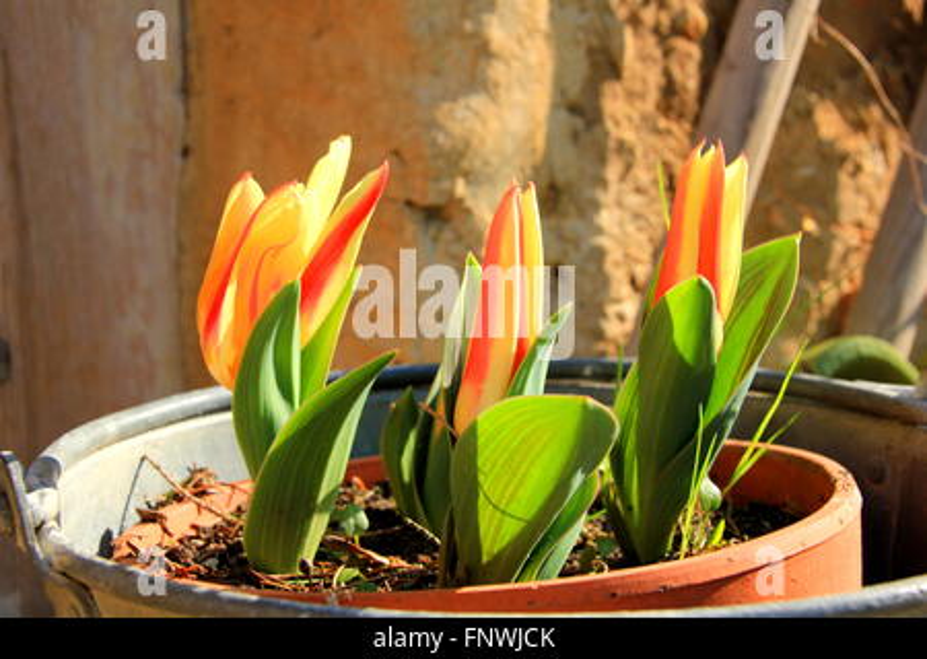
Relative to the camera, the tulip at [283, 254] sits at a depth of 25.3 inches.
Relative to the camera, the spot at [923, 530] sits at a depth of 27.3 inches.
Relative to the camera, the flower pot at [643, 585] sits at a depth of 23.3 inches.
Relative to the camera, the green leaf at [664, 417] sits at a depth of 24.9 inches.
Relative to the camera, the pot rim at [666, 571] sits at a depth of 23.4 inches.
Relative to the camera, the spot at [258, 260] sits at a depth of 25.4 inches.
